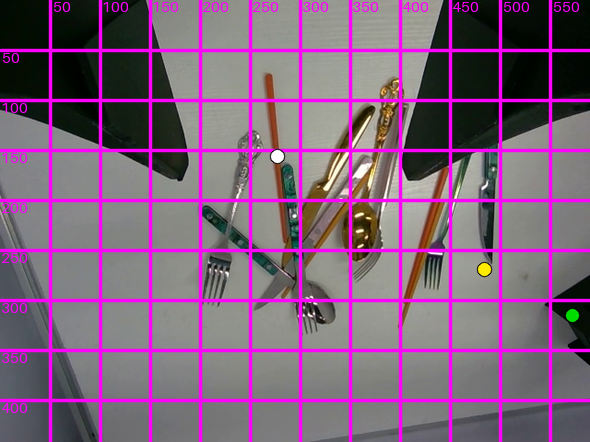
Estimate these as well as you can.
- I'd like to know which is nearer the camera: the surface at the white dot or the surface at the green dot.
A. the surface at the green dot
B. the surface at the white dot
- B
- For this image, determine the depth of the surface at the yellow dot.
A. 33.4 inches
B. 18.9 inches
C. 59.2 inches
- B
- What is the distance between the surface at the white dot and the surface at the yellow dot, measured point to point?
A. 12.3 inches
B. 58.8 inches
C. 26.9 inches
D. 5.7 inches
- A
